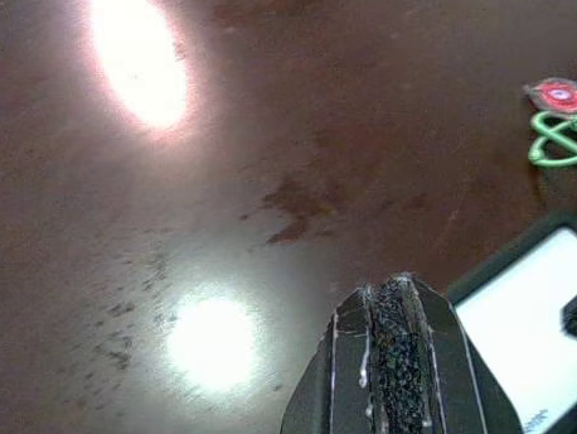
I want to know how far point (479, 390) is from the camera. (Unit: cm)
7.0 cm
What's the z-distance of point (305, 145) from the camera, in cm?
25.0 cm
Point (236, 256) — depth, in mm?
212 mm
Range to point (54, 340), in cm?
19.3 cm
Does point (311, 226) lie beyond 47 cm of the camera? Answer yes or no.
no
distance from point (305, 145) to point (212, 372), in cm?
11.8 cm
